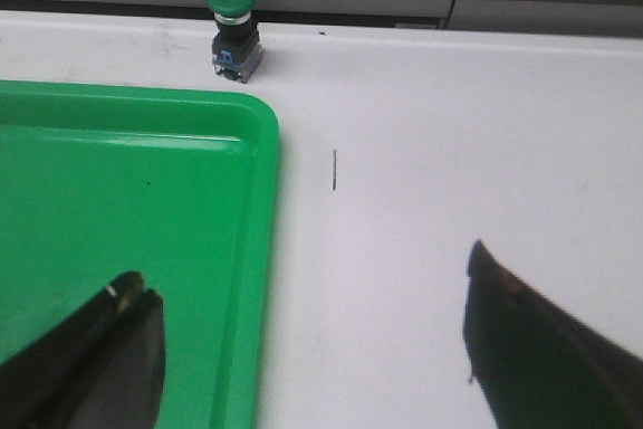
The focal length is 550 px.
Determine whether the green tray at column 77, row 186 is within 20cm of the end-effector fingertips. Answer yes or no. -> No
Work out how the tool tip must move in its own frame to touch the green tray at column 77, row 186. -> Left by 16.5cm / down by 8.9cm / forward by 26.7cm
